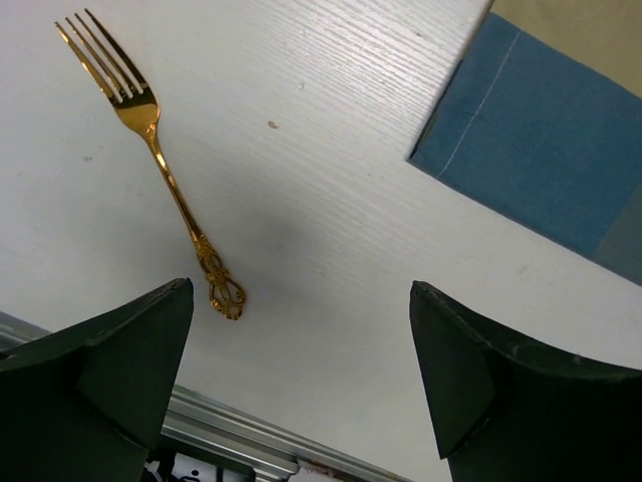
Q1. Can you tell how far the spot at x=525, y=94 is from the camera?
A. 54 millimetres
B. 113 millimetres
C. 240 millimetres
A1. C

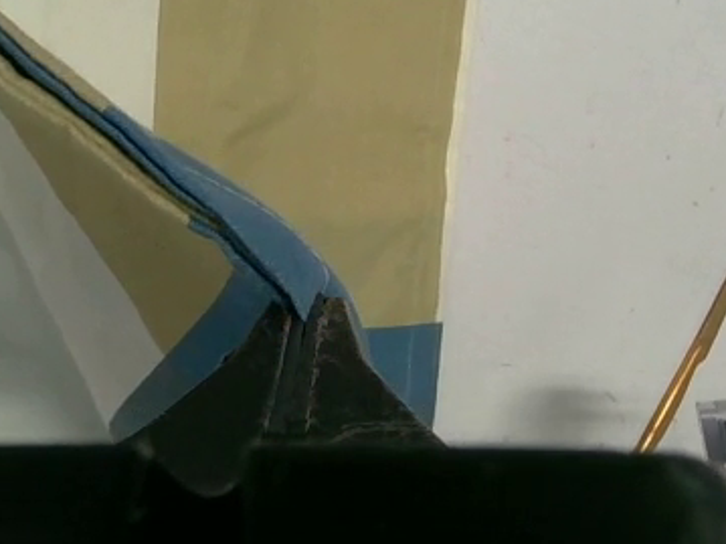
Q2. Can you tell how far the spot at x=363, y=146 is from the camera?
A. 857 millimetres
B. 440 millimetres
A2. B

